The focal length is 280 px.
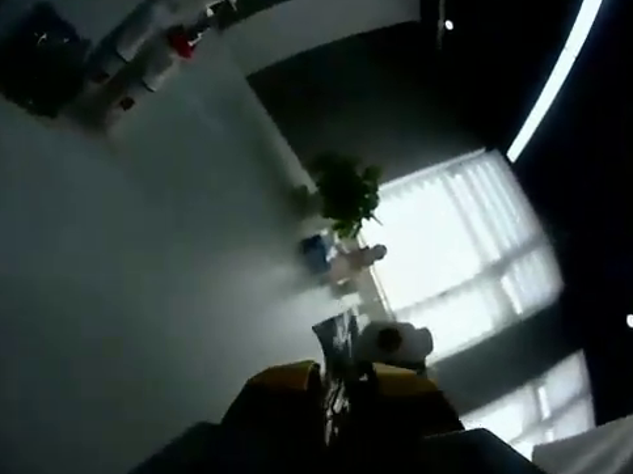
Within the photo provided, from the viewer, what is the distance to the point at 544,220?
2.004 metres

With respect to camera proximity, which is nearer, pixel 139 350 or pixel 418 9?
pixel 139 350

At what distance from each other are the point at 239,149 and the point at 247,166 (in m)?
0.051

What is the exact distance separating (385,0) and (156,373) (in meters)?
3.029

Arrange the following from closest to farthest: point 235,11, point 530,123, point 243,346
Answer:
point 243,346
point 530,123
point 235,11

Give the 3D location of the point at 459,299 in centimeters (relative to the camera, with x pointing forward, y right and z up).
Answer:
(207.4, 119.2, -53.0)

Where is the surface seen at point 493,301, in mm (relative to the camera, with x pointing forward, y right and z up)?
(1992, 1508, -567)

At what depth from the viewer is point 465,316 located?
2.025 m

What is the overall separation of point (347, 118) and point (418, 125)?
28.77 inches

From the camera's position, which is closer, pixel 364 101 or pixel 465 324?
pixel 465 324

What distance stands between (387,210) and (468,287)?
0.993 m

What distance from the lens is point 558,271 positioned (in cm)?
186.4

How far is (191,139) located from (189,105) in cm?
9.5

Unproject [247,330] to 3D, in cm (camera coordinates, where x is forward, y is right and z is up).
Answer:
(39.4, -10.7, -14.0)

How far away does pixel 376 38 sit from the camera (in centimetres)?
286.8

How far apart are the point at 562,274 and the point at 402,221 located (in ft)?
5.622

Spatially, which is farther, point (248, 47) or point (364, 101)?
point (364, 101)

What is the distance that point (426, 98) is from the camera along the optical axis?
8.385ft

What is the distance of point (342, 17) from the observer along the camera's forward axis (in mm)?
2029

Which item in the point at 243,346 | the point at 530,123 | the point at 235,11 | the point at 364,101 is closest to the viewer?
the point at 243,346

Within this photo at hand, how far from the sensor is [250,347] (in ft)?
1.247

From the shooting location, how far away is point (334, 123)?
2689 mm

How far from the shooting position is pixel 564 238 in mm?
1903
